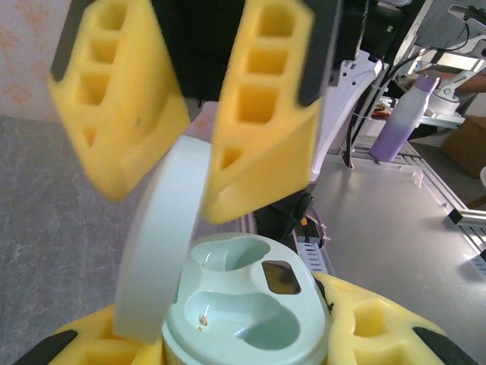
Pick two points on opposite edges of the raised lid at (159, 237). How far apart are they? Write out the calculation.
Real size ~ 4.4 cm
Endpoints: (130, 338), (189, 136)
Size in pixels = sqrt((189 - 130)**2 + (338 - 136)**2) = 210 px
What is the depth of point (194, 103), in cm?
14.1
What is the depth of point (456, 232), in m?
0.68
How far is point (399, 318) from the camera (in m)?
0.07
